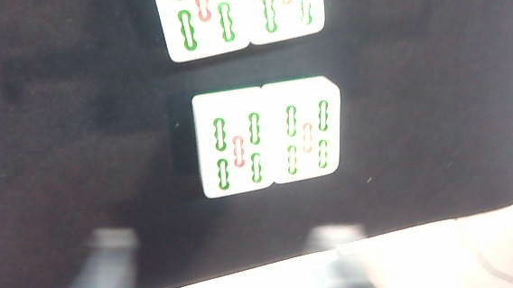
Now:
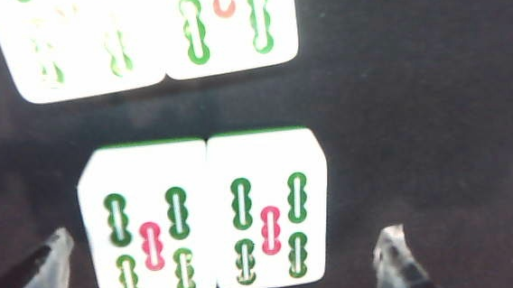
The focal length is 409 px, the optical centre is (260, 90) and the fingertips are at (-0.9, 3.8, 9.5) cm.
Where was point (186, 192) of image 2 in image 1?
[259, 115]
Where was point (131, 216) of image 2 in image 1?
[227, 131]
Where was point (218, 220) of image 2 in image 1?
[277, 131]
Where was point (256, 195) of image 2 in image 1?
[300, 115]
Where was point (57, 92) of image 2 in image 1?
[192, 54]
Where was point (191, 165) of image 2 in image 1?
[261, 98]
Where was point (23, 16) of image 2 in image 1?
[177, 8]
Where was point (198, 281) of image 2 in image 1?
[263, 174]
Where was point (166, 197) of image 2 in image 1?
[248, 118]
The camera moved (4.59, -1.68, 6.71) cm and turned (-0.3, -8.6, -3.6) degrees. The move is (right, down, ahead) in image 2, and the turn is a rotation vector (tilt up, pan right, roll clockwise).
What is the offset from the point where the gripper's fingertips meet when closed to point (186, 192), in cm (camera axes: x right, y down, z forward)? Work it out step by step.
Same point in image 1: (259, 115)
Lens distortion: small
With the camera's turn undone = (259, 115) rotated by (0.3, 8.6, 3.6) degrees = (319, 115)
Disparity in x = 319 - 186 = 133 px
Pixels from centre = 319 - 260 = 59 px
Depth = (focal length × move right - pixels from centre × move ahead) / disparity = (409 × 4.59 - 59 × 6.71) / 133 = (1877.31 - 395.89) / 133 = 1481.42 / 133 = 11.1 cm
Right of the camera = (x - centre x) × depth / focal length = (186 - 260) × 11.1 / 409 = -2.0 cm
Down from the camera = (y - centre y) × depth / focal length = (192 - 90) × 11.1 / 409 = 2.8 cm
Offset = (right, down, depth) - fingertips = (-2.0, 2.8, 11.1) - (-0.9, 3.8, 9.5) = (-1.1, -1.0, 1.6) cm
Between the fingers? no
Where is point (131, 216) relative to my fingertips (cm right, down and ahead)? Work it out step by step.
Same point in image 1: (227, 131)
Lens distortion: small
With the camera's turn undone = (227, 131) rotated by (0.3, 8.6, 3.6) degrees = (286, 129)
Disparity in x = 286 - 131 = 155 px
Pixels from centre = 286 - 260 = 26 px
Depth = (focal length × move right - pixels from centre × move ahead) / disparity = (409 × 4.59 - 26 × 6.71) / 155 = (1877.31 - 174.46) / 155 = 1702.85 / 155 = 11.0 cm
Right of the camera = (x - centre x) × depth / focal length = (131 - 260) × 11.0 / 409 = -3.5 cm
Down from the camera = (y - centre y) × depth / focal length = (216 - 90) × 11.0 / 409 = 3.4 cm
Offset = (right, down, depth) - fingertips = (-3.5, 3.4, 11.0) - (-0.9, 3.8, 9.5) = (-2.6, -0.4, 1.5) cm
Between the fingers? no
